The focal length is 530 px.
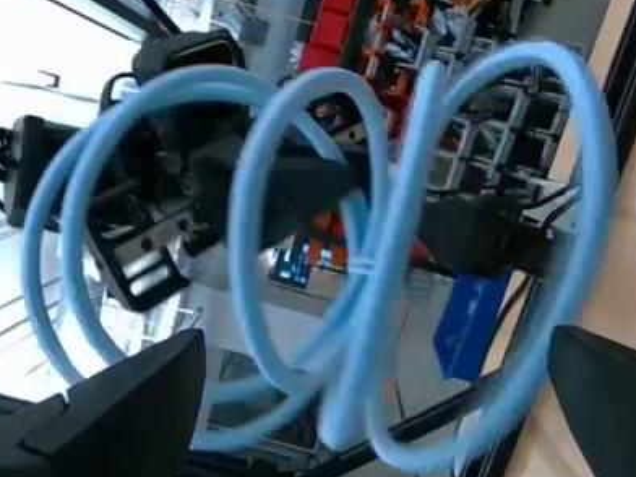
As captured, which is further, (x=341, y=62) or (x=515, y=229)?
(x=341, y=62)

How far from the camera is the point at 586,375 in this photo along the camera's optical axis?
0.300 ft

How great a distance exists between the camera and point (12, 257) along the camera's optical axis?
360.5 centimetres

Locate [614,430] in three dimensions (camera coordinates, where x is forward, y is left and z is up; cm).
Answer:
(8.4, -4.9, -3.2)

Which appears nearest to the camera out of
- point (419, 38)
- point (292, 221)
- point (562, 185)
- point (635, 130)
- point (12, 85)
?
point (292, 221)

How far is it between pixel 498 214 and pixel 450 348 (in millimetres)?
1991

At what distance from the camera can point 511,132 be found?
206.3cm

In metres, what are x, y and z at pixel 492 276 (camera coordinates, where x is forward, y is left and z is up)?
(0.581, -0.195, -0.043)

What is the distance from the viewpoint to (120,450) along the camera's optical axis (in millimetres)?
71

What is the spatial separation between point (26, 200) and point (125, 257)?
89 millimetres

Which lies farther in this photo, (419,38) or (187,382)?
(419,38)

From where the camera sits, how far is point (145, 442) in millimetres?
78

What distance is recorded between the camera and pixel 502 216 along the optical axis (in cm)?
57.2

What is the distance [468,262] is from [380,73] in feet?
5.65

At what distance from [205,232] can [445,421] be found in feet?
1.49

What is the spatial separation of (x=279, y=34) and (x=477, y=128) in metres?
2.85

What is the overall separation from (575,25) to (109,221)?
3.37m

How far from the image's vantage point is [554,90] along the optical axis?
2053mm

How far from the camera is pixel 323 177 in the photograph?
22.5cm

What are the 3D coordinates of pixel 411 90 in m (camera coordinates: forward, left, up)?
(2.144, -0.379, 0.600)

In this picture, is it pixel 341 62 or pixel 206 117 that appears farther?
pixel 341 62

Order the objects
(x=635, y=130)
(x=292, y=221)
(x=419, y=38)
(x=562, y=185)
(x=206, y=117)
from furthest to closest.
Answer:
(x=419, y=38)
(x=562, y=185)
(x=635, y=130)
(x=206, y=117)
(x=292, y=221)

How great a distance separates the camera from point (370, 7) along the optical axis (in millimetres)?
2123
